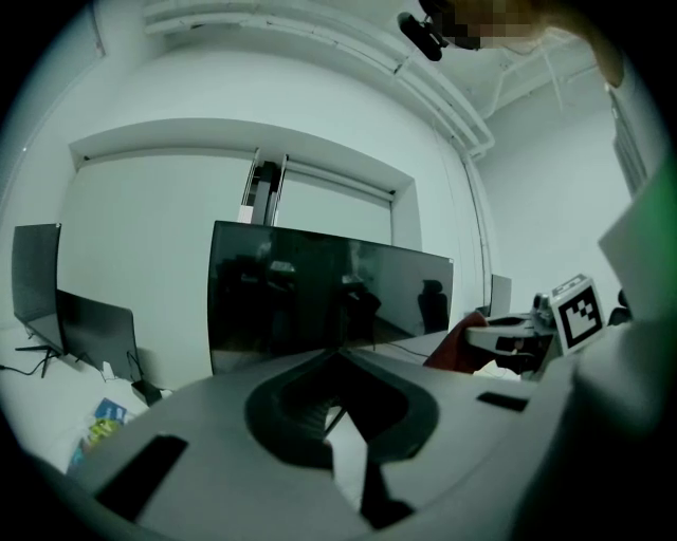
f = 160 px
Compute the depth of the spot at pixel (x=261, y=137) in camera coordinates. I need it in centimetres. 56.3 cm.
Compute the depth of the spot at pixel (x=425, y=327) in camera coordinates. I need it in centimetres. 38.6 cm.
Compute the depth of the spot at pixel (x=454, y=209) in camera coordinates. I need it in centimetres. 106.0 cm.
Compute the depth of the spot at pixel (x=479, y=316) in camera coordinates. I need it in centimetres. 18.9 cm.
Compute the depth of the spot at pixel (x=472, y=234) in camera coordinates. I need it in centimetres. 119.4 cm.
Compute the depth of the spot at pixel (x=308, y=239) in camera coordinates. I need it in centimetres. 27.8 cm.
